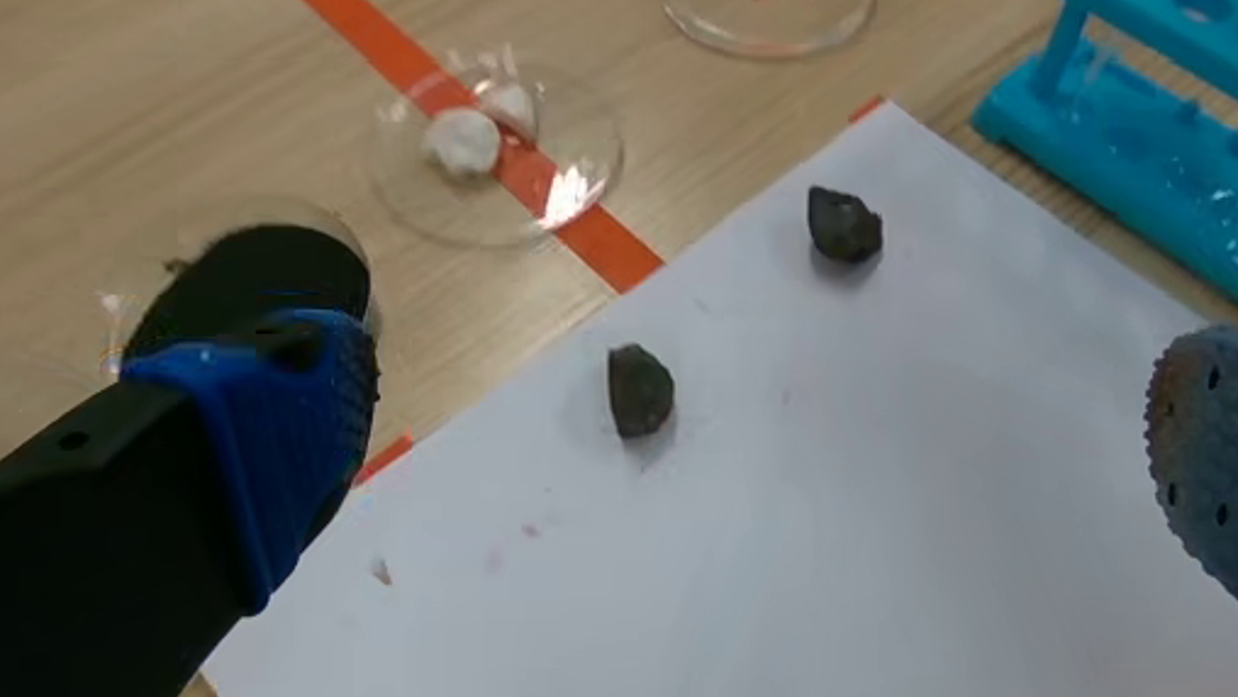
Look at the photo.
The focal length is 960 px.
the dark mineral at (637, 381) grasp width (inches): 0.7
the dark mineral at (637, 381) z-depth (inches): 10.9
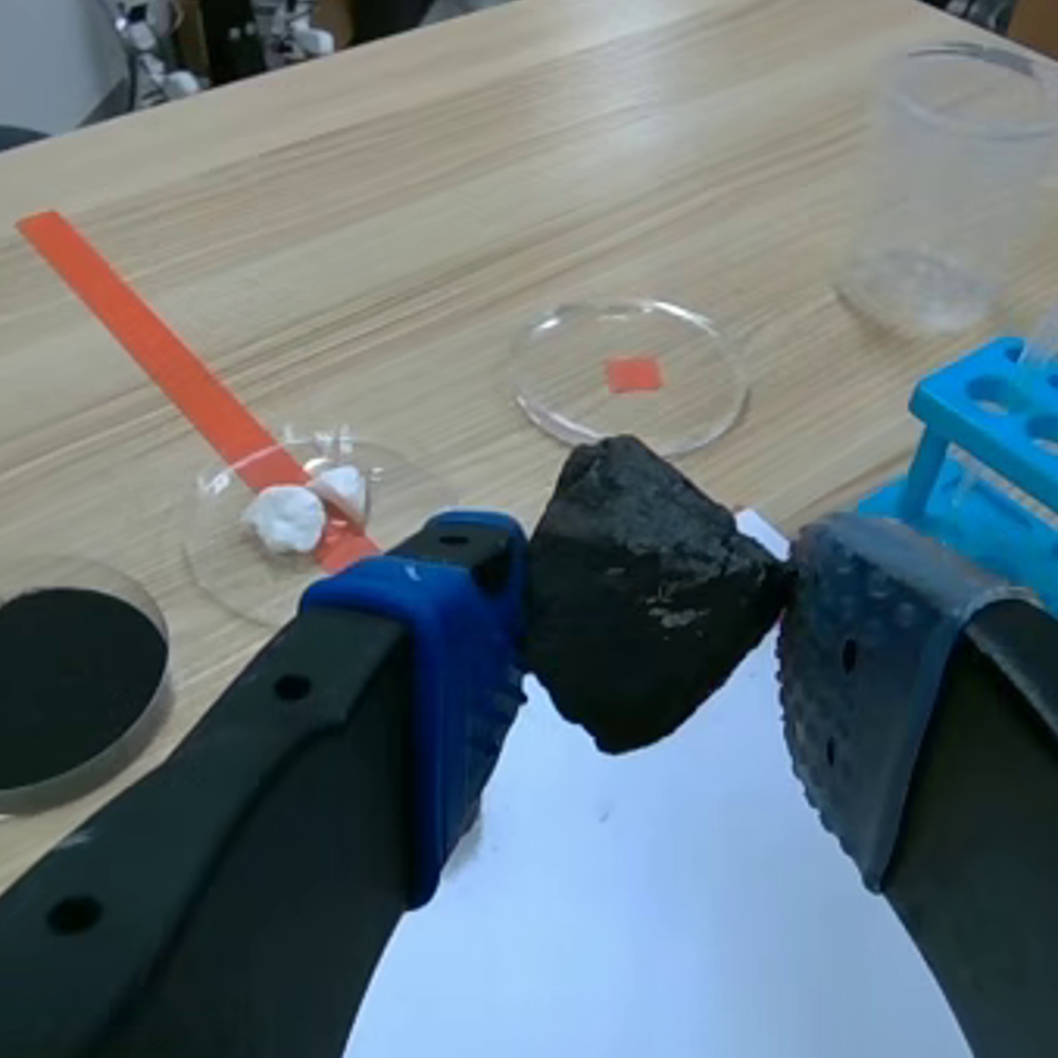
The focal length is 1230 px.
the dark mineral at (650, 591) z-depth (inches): 5.4
